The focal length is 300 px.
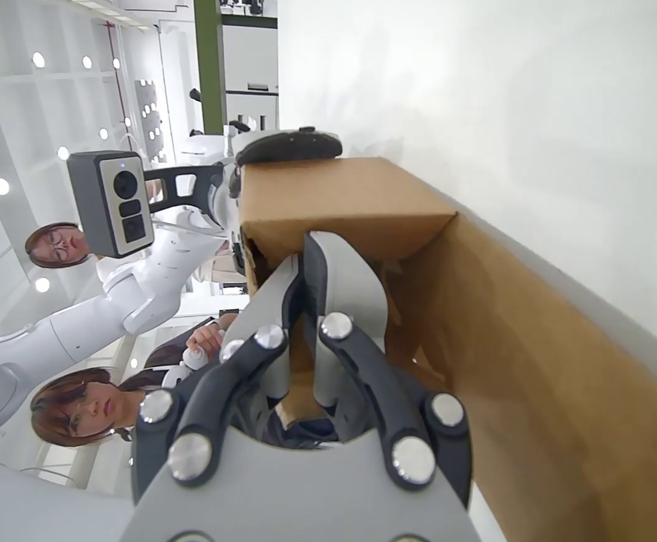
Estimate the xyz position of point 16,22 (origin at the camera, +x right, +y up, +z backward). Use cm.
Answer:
(-451.2, 358.7, -334.3)

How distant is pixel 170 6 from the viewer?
5.16 m

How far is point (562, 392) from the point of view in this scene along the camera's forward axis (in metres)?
0.08

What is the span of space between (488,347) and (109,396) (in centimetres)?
97.3

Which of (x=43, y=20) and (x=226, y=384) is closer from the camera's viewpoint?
(x=226, y=384)

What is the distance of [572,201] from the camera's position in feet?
0.24

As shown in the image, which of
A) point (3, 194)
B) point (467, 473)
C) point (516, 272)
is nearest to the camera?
point (467, 473)

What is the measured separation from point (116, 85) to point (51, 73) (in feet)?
5.79

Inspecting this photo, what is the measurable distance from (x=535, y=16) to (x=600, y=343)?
8.8cm

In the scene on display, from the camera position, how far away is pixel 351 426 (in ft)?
0.28

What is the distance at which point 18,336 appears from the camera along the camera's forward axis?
0.40m

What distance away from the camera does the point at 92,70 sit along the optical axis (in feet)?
16.80

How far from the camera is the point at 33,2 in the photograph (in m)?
3.55

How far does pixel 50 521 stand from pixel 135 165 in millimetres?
388

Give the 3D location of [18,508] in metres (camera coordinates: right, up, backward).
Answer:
(-0.324, -0.252, -0.268)

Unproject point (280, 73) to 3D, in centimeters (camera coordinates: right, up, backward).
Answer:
(-8.1, 32.9, -46.3)

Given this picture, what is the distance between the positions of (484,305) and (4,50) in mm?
6369

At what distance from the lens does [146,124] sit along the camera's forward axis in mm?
6087

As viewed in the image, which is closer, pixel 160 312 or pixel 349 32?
pixel 349 32

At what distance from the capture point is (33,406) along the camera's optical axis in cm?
65.2

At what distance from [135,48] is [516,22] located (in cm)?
826.4

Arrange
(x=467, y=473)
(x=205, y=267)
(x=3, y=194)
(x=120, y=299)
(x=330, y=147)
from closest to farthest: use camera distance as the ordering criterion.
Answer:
(x=467, y=473) → (x=330, y=147) → (x=120, y=299) → (x=205, y=267) → (x=3, y=194)

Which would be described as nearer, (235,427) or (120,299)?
(235,427)
